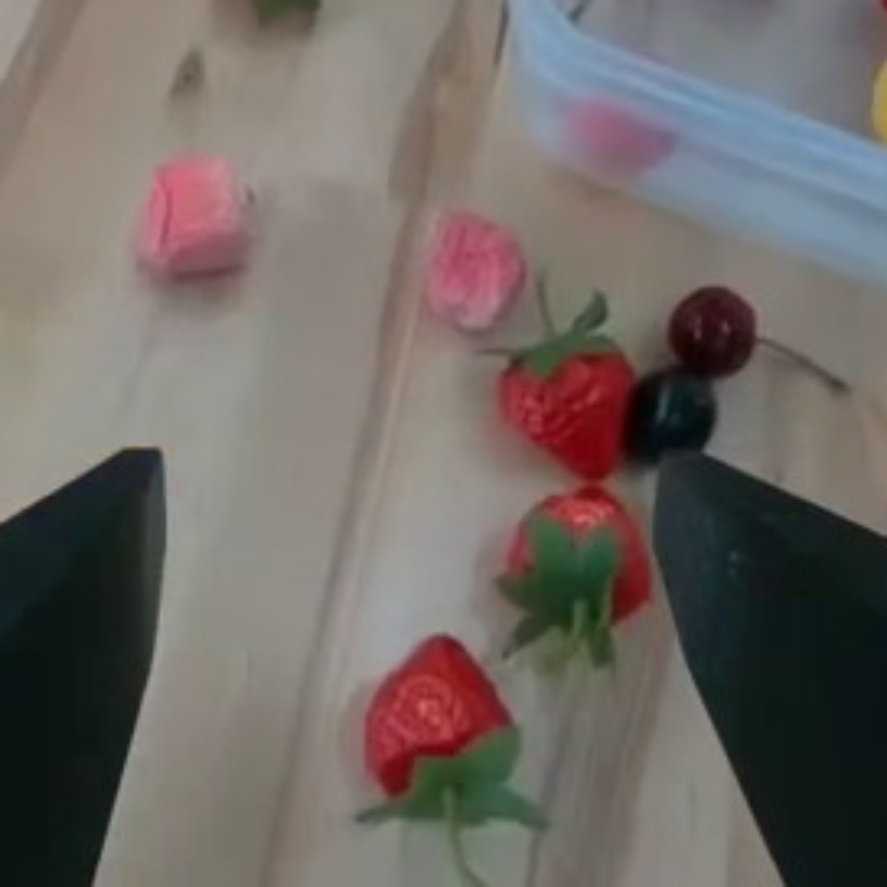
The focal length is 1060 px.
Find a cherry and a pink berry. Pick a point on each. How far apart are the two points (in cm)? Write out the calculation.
Cherry: pixel (670, 428), depth ≈ 25.2 cm
Pink berry: pixel (481, 265), depth ≈ 26.4 cm
Difference in the image plane ≈ 5.9 cm
Depth difference = 26.4 − 25.2 = 1.2 cm
Total distance = √(difference in the image plane² + depth difference²) = √(5.9² + 1.2²) = 6.0 cm
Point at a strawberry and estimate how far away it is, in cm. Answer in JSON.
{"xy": [435, 738], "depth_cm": 21.3}
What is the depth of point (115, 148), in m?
0.285
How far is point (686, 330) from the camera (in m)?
0.267
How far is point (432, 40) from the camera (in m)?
0.310
